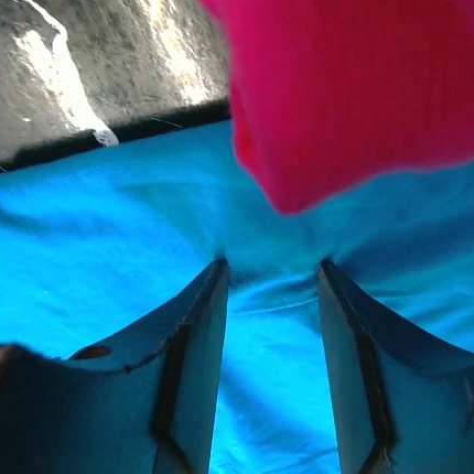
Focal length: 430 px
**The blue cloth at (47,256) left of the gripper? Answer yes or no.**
yes

